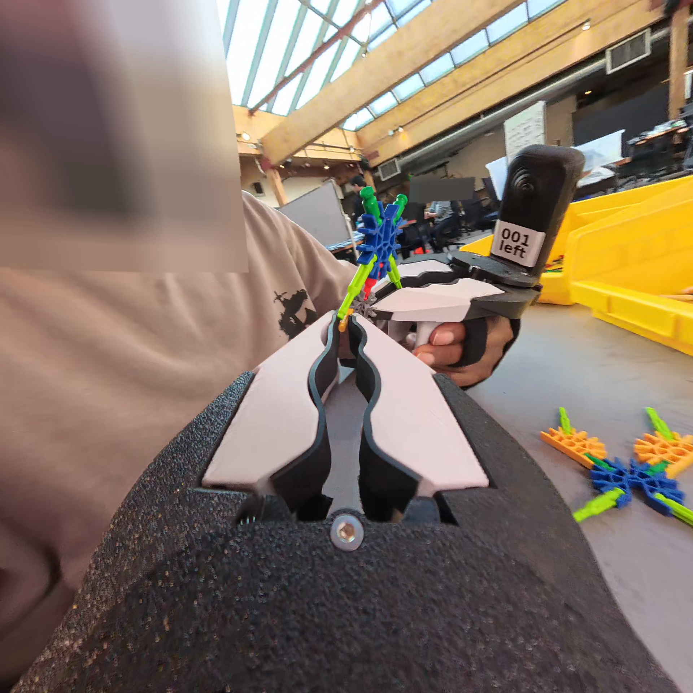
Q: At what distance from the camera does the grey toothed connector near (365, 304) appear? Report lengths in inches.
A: Depth: 6.4 in.
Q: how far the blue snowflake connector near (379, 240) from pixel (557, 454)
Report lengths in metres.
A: 0.196 m or so.
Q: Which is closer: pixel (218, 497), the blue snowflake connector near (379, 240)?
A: pixel (218, 497)
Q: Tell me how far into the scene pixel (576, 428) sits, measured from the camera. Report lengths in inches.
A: Maybe 8.7 in.
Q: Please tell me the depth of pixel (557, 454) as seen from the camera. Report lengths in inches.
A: Around 8.1 in.
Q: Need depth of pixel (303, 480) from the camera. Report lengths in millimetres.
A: Maybe 70 mm.
